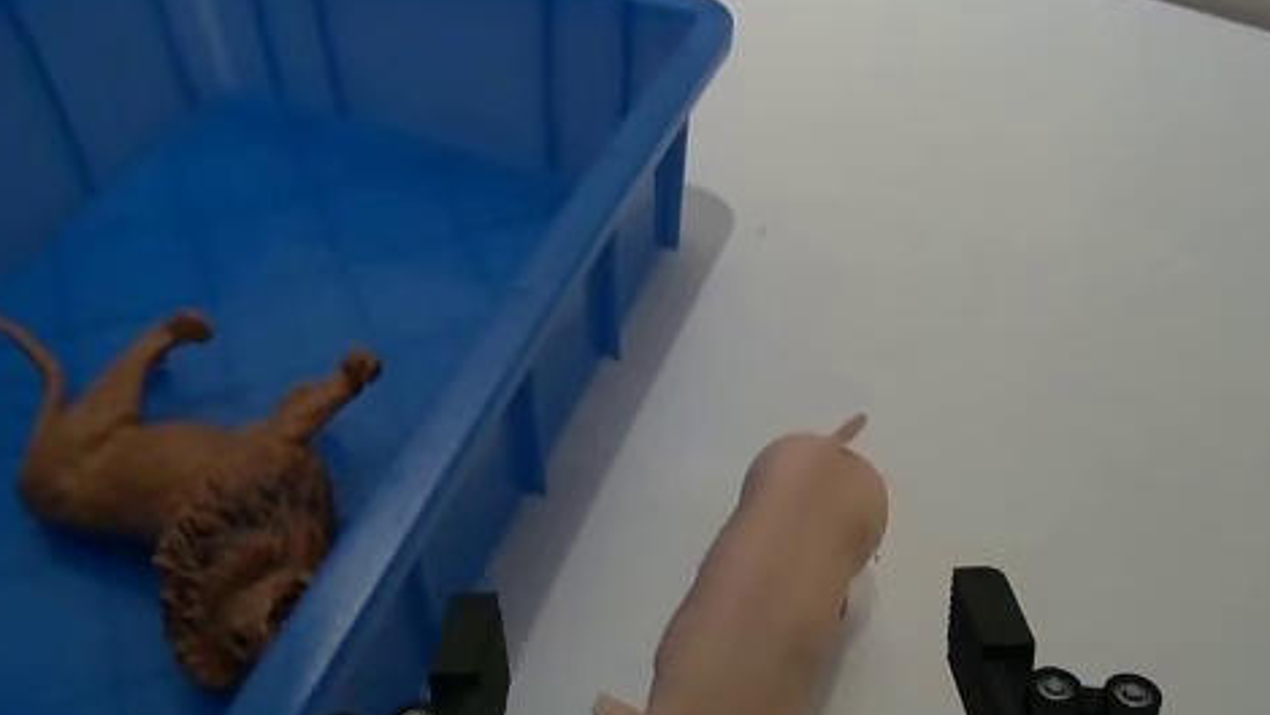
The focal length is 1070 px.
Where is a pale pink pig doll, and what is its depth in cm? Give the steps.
Location: (756, 613)
Opposite edges: (682, 598), (820, 689)
Size in the image = sqrt((820 - 682)^2 + (689 - 598)^2) = 165 px
Real size: about 3.1 cm
Depth = focal length * real size / size in the image = 1070 * 3.1 / 165 = 20.1 cm
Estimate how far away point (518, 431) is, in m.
0.23
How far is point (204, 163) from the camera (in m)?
0.32
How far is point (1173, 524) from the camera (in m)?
0.27
